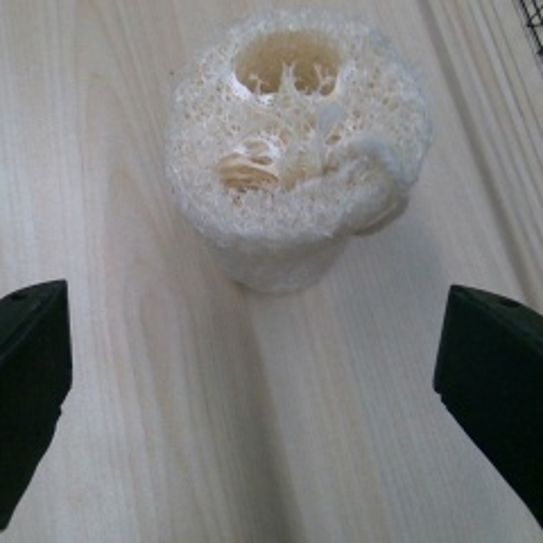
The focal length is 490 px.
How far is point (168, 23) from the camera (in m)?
0.21
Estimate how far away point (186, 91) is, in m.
0.12
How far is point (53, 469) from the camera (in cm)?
17.5
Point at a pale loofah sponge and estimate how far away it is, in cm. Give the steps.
Pixel: (299, 130)
Opposite edges: (193, 223), (392, 52)
Size in the image = √((392 − 193)² + (223 − 52)²) = 262 px
Real size ≈ 5.9 cm
Depth = focal length × real size / size in the image = 490 × 5.9 / 262 = 11.0 cm
